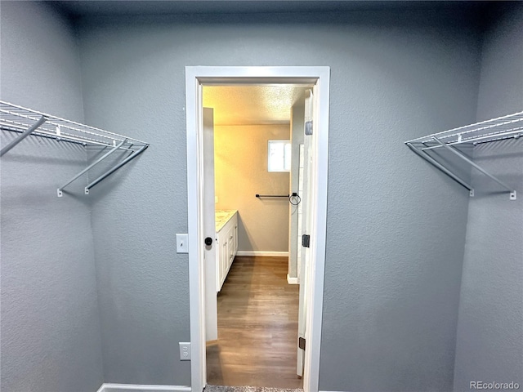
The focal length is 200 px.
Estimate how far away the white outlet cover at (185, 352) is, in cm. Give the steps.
Edge pixels: (184, 341), (185, 361)
Physical size ≈ 12.3 cm
Size in the image = √((185 - 184)² + (361 - 341)²) = 20 px
Distance from the camera = focal length × physical size / size in the image = 200 × 12.3 / 20 = 123.0 cm
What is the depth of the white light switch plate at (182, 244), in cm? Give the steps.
Edge pixels: (182, 233), (182, 253)
Physical size ≈ 12.4 cm
Size in the image = 253 - 233 = 20 px
Distance from the camera = focal length × physical size / size in the image = 200 × 12.4 / 20 = 124.0 cm
